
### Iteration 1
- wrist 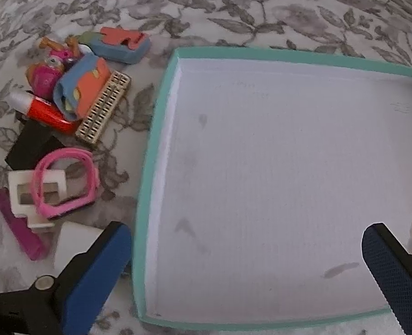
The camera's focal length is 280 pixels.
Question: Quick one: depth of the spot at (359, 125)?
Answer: 23.0 centimeters

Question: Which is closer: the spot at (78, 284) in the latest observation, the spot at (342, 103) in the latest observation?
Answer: the spot at (78, 284) in the latest observation


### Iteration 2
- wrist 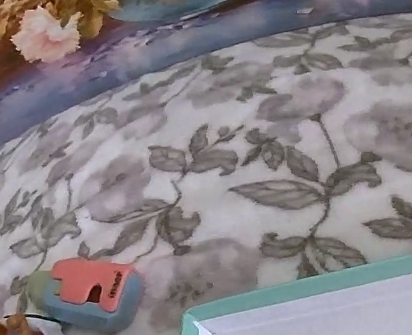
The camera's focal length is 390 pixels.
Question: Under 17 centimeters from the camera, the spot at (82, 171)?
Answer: no

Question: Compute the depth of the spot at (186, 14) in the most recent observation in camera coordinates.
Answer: 37.7 centimeters

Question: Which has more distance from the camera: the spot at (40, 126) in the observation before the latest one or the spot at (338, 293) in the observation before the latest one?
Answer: the spot at (40, 126) in the observation before the latest one

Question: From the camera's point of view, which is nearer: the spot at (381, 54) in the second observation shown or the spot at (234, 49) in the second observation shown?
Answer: the spot at (381, 54) in the second observation shown

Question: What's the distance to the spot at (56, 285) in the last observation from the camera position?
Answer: 23.9 centimeters

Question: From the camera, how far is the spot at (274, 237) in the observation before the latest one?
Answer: 19.6 centimeters

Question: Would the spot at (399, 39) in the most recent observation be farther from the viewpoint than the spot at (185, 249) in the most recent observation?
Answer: yes

